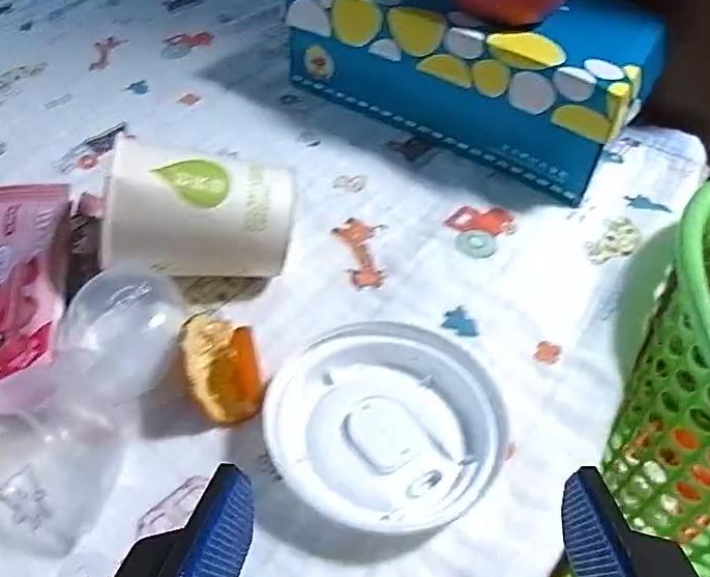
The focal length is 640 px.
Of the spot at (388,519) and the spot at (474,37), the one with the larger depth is the spot at (474,37).
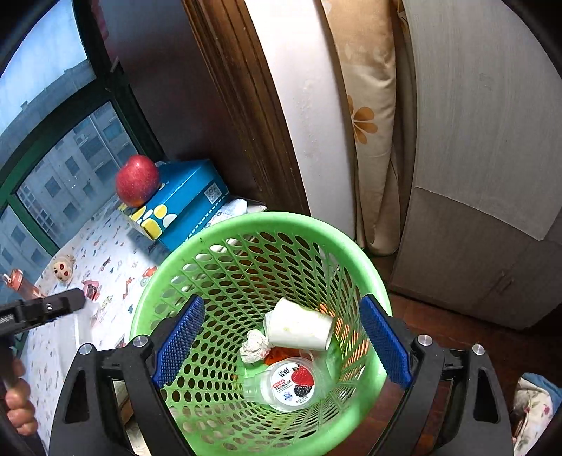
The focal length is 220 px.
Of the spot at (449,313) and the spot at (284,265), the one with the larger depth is the spot at (449,313).
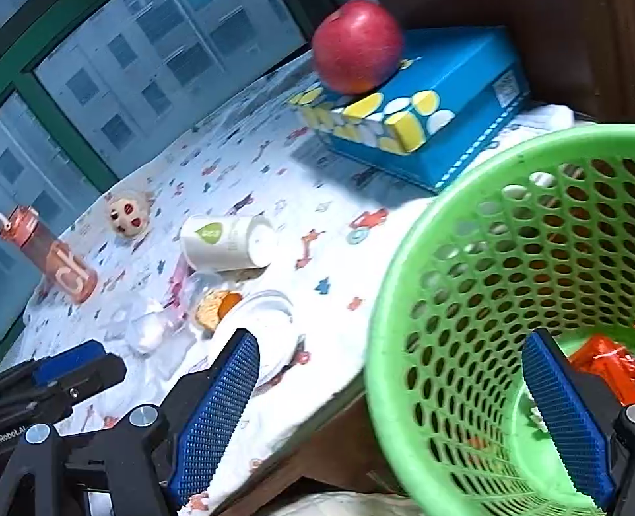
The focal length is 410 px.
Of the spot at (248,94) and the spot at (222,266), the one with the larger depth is the spot at (248,94).
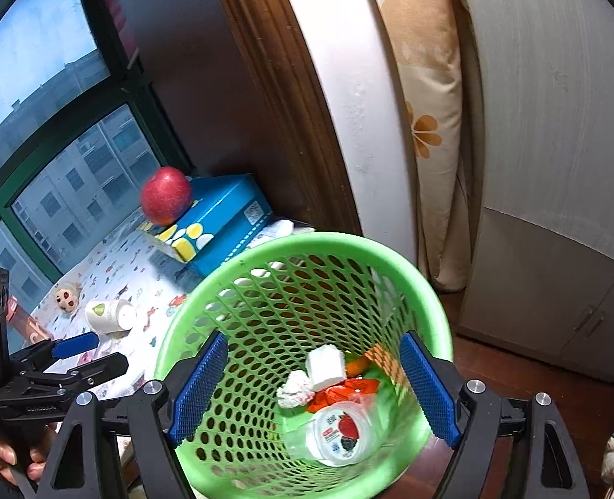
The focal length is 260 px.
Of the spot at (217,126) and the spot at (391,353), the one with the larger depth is the spot at (217,126).
